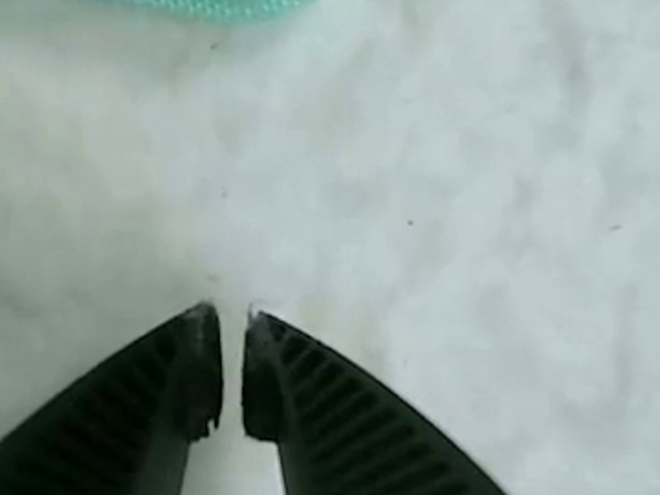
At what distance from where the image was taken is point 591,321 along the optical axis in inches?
5.78

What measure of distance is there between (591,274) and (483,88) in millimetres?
38

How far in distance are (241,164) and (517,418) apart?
6.4 cm

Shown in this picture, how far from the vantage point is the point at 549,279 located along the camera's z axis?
0.147 m

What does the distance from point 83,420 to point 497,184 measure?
82 mm

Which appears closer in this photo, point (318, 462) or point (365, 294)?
point (318, 462)

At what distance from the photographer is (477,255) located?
146mm

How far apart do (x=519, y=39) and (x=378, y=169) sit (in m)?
0.035

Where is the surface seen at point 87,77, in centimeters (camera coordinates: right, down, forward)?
(-4.3, -3.0, 14.2)

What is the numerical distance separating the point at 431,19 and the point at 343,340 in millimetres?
60

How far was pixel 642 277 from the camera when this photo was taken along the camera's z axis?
0.487 ft

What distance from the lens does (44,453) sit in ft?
0.321

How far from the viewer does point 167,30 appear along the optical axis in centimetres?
14.4

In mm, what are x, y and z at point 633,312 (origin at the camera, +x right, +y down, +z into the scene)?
(52, 11, 148)

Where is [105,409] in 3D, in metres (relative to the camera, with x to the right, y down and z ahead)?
(-0.029, 0.021, 0.107)

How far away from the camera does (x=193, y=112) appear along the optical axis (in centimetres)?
14.3

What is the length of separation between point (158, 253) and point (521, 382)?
0.216 feet

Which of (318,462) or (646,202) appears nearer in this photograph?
(318,462)

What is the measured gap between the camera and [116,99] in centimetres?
14.2

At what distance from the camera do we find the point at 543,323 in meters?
0.146

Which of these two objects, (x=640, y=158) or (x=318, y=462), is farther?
(x=640, y=158)
